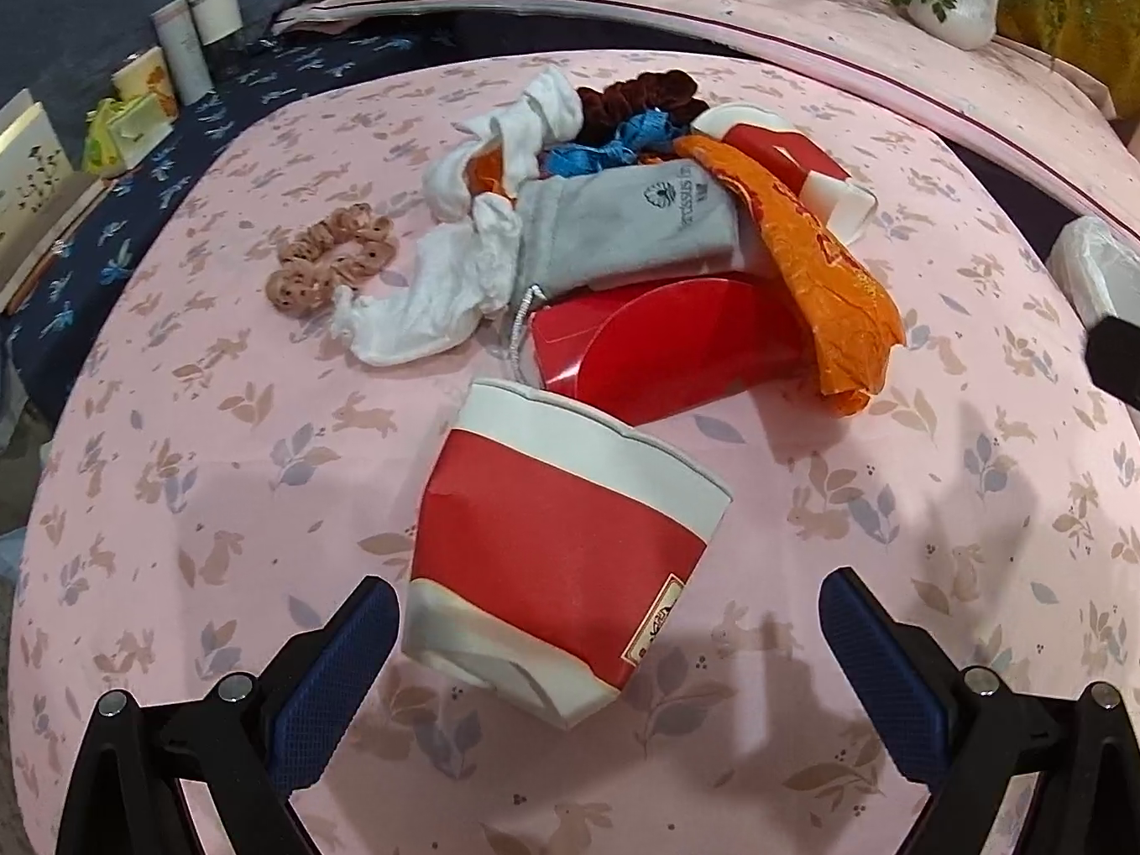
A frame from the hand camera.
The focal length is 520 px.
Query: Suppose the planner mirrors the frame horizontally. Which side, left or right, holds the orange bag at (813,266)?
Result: Left
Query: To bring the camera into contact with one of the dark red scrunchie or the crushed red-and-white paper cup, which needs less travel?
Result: The crushed red-and-white paper cup
